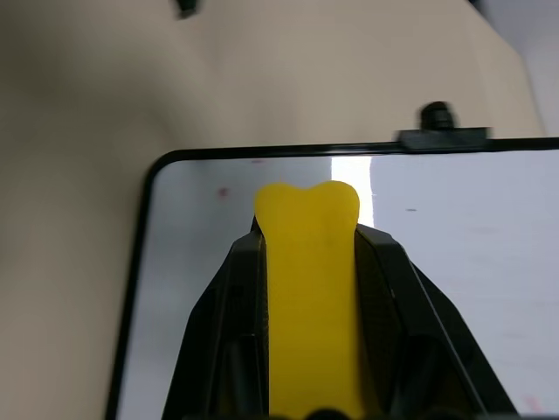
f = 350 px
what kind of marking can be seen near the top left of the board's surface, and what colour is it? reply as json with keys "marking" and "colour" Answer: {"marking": "small smudge", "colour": "red"}
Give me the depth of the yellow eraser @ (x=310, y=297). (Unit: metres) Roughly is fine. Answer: 0.08 m
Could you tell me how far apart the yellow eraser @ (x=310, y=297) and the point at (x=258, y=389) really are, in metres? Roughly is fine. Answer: 0.03 m
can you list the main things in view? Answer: black gripper jaws, yellow piece, black-framed white board, black knob
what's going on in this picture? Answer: a black gripper has a yellow piece with a notched, rounded top between its jaws, in front of a white board with a black frame.
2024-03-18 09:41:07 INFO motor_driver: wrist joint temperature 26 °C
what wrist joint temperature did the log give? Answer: the log gave a wrist joint temperature of 26 °c.
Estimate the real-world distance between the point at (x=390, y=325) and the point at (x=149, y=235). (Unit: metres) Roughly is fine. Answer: 0.10 m
